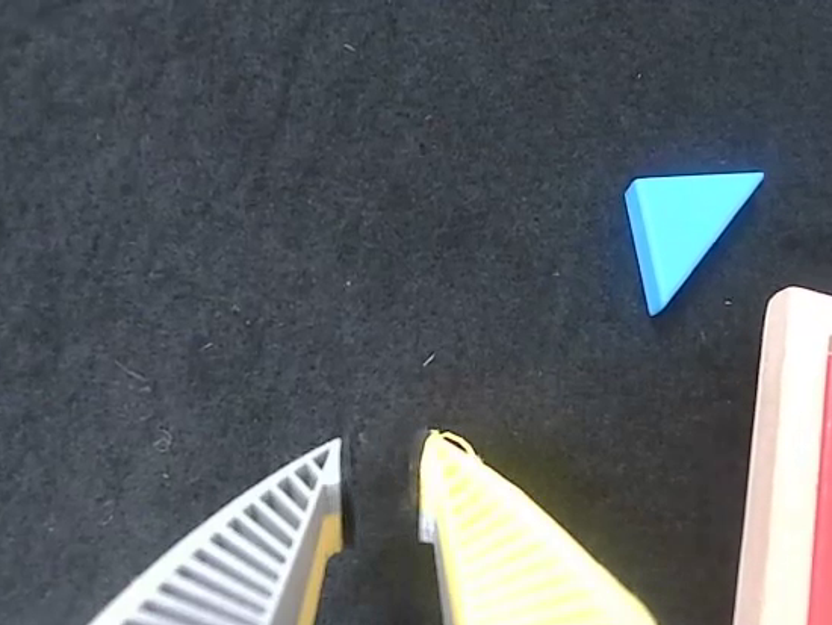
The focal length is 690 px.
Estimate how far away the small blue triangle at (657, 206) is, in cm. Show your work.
True size: about 2.4 cm
Opposite edges: (629, 185), (710, 247)
Size in pixels = sqrt((710 - 629)^2 + (247 - 185)^2) = 102 px
Depth = focal length * true size / size in pixels = 690 * 2.4 / 102 = 16.2 cm
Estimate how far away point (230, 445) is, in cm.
15.6
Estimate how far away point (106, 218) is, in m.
0.171
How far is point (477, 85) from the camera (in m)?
0.186
